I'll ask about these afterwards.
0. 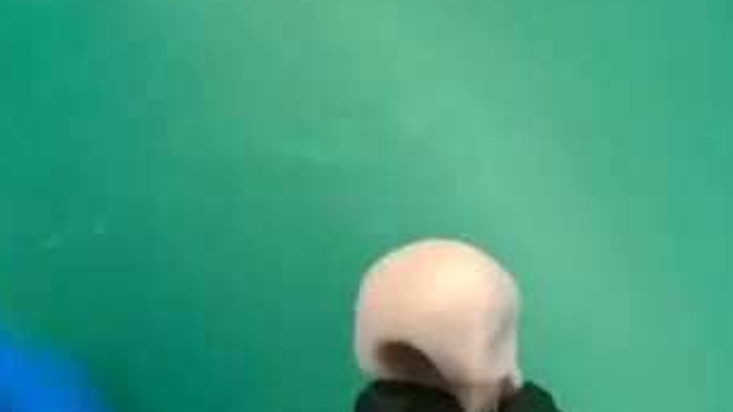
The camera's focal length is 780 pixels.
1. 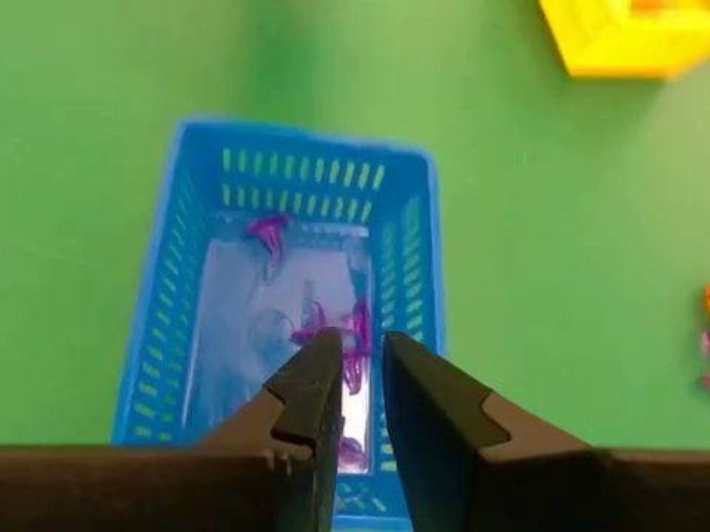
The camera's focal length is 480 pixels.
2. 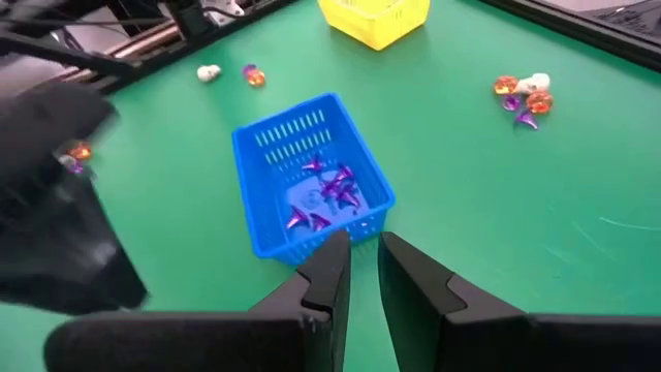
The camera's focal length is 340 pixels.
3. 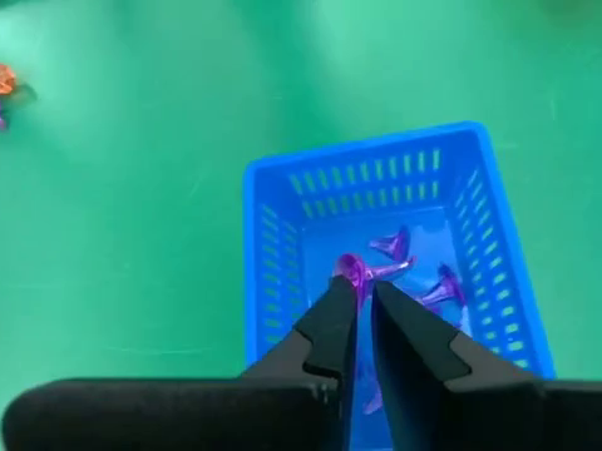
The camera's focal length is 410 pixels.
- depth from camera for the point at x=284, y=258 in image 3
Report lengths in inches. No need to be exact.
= 8
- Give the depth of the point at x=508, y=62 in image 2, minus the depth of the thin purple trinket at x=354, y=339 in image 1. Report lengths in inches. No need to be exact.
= 6
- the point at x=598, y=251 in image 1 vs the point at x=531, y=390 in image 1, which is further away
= point at x=598, y=251 in image 1
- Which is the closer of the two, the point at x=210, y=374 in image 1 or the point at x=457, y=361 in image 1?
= point at x=210, y=374 in image 1
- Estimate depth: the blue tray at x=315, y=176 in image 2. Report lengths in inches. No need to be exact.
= 14
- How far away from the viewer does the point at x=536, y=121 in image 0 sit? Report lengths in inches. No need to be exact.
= 8
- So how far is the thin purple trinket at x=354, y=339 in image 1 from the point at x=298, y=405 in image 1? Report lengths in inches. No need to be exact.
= 6
